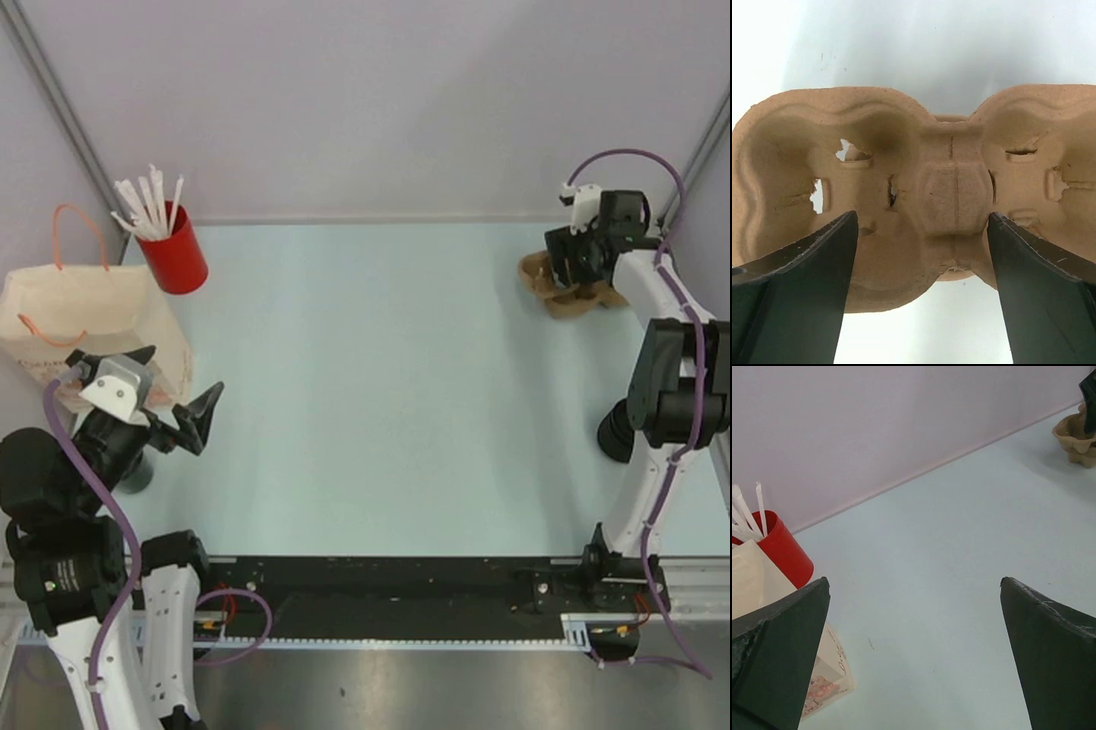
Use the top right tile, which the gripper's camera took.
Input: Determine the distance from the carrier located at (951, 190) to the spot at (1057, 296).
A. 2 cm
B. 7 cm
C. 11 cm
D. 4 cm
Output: B. 7 cm
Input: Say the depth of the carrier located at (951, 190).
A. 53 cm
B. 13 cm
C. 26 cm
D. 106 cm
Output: B. 13 cm
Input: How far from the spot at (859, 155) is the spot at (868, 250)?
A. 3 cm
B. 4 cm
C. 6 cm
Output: C. 6 cm
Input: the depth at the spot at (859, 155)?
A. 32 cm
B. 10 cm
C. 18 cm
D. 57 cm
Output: C. 18 cm
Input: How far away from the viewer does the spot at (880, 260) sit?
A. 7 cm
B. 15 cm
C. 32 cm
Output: B. 15 cm
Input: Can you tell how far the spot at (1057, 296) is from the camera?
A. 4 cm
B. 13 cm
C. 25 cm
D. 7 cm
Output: D. 7 cm
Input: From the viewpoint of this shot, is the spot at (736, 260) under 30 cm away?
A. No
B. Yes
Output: B. Yes
